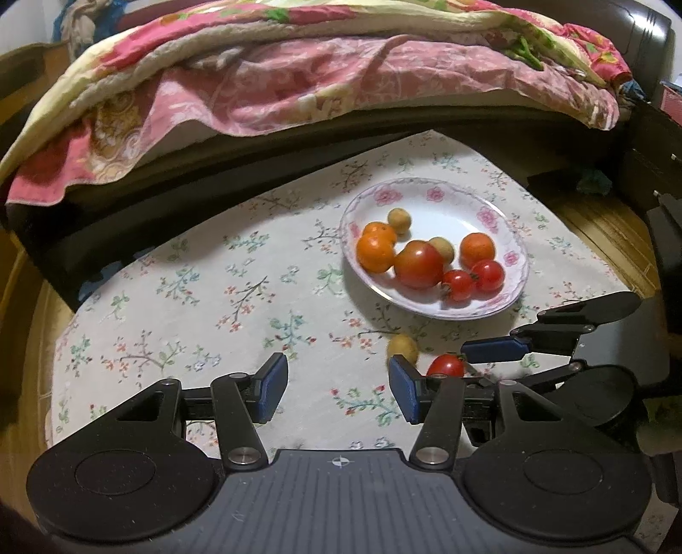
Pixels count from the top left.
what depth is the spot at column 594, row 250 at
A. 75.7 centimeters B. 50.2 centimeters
A
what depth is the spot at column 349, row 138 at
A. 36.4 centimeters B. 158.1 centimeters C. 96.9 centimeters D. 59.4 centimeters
A
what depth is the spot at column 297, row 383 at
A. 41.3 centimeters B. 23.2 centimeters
B
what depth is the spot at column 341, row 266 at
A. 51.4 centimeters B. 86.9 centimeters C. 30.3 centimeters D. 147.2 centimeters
C
